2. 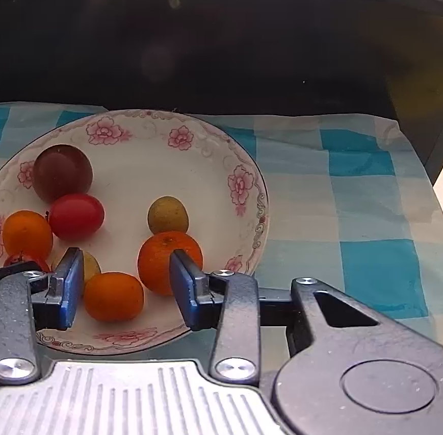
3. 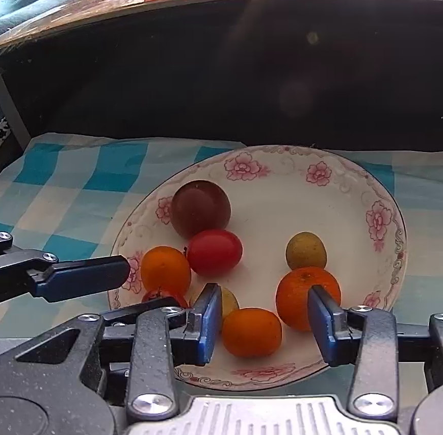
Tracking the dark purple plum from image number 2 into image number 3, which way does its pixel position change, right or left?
right
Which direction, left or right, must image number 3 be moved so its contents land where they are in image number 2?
left
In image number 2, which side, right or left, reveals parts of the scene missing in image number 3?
right
